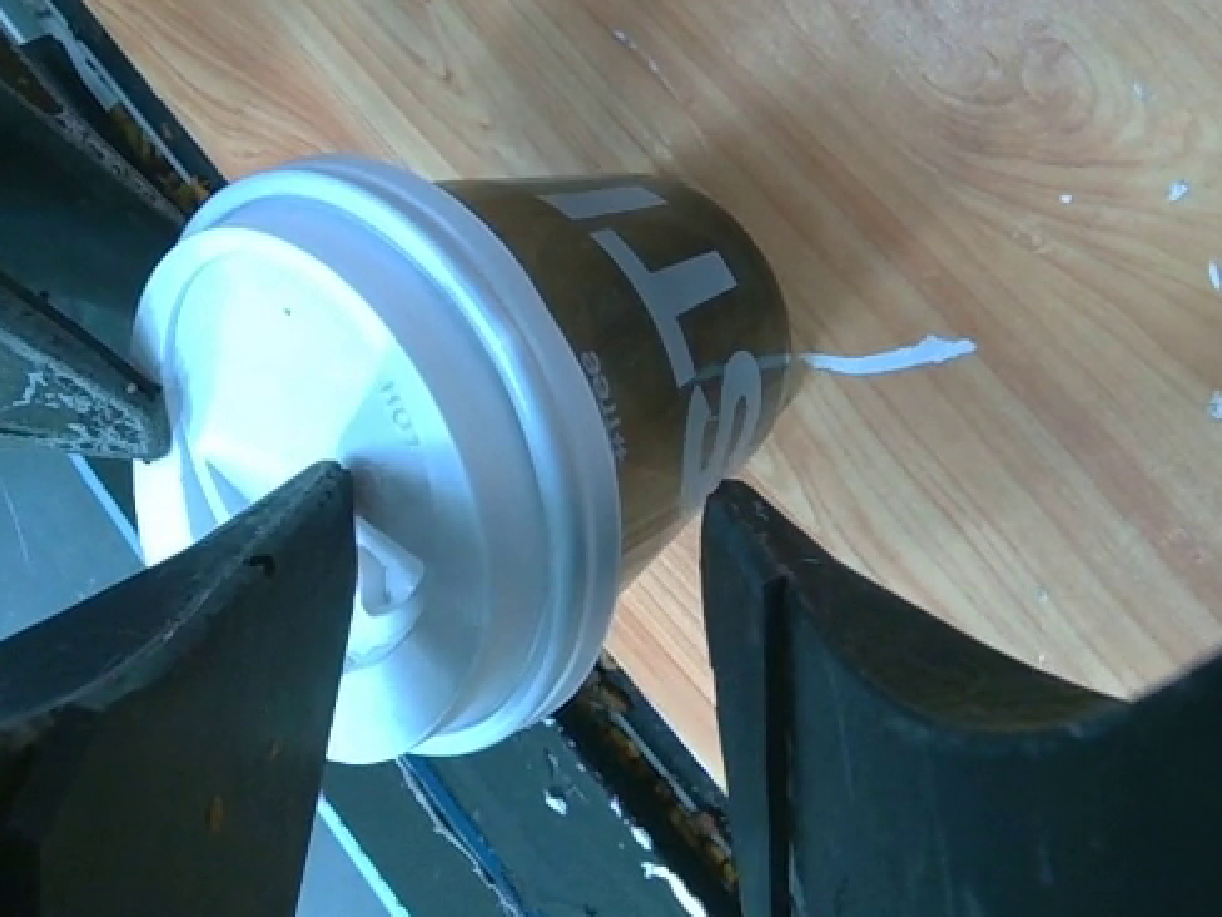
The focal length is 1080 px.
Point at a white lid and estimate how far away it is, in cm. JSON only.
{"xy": [349, 339], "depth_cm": 13.2}
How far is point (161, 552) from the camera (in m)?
0.17
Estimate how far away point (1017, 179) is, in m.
0.18
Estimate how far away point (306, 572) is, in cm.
12.1
